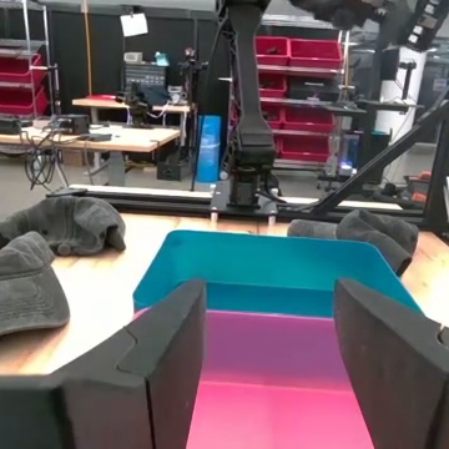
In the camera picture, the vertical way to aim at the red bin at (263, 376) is down.
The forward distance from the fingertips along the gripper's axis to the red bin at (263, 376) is nineteen centimetres.
